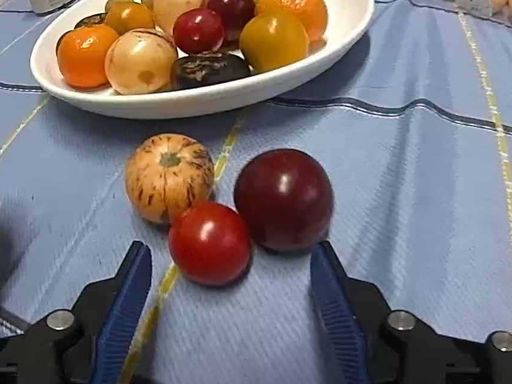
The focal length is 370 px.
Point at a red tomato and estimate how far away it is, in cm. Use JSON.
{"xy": [210, 242], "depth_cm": 12.6}
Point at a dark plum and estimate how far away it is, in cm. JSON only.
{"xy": [283, 199], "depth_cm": 12.8}
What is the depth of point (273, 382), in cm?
11.0
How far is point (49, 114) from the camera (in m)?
0.241
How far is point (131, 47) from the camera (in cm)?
19.5
